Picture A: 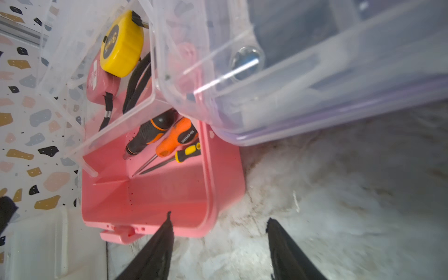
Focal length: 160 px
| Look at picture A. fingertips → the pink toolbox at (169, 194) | 17.1 centimeters |
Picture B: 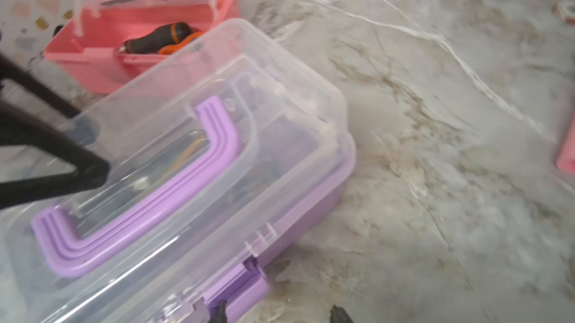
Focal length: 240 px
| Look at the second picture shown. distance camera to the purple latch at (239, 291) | 15.3 centimeters |
